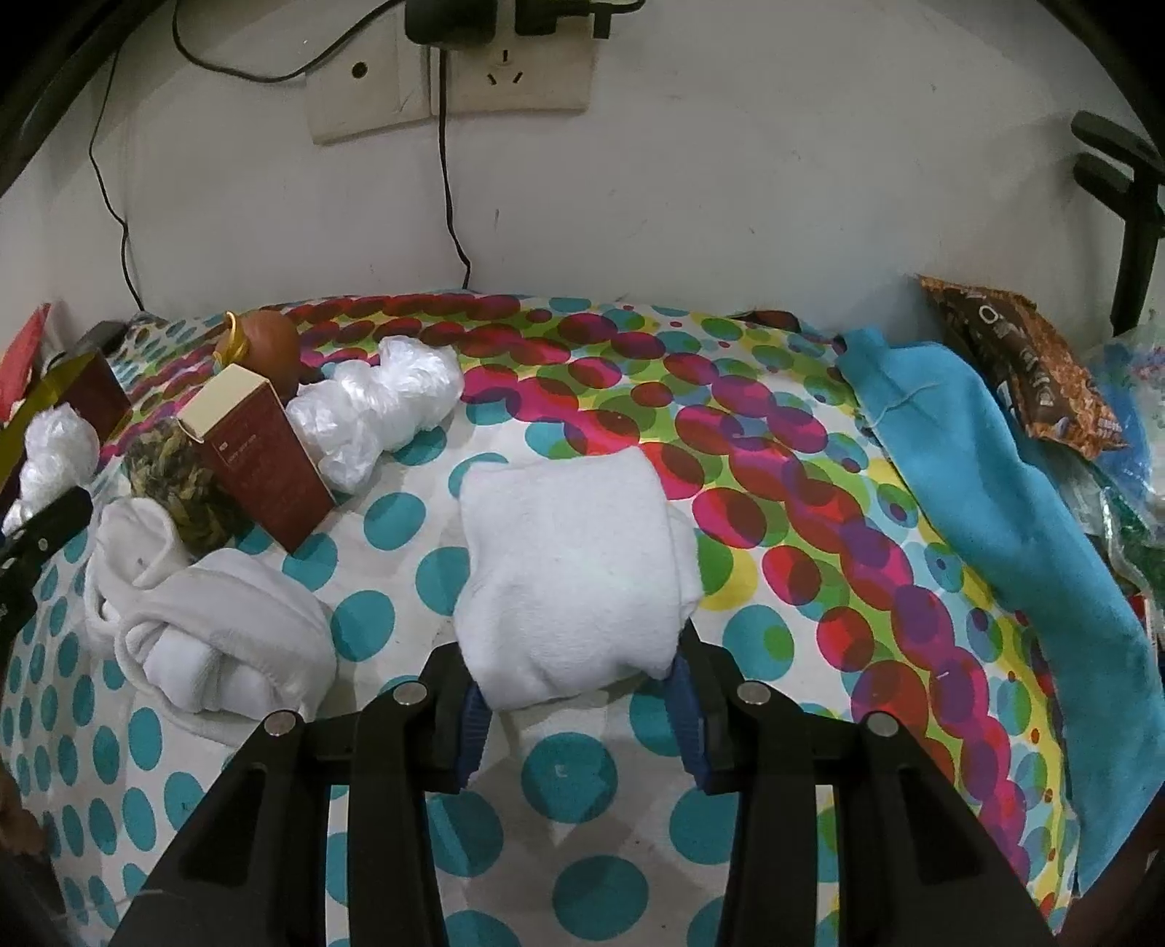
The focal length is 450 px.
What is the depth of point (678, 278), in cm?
23.9
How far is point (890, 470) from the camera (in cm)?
17.2
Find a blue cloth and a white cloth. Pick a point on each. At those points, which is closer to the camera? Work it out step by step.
Blue cloth: at (936, 419), depth ≈ 15.5 cm
White cloth: at (580, 593), depth ≈ 8.7 cm
Compare the depths: 8.7 < 15.5
Closer: white cloth
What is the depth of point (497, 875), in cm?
8.1
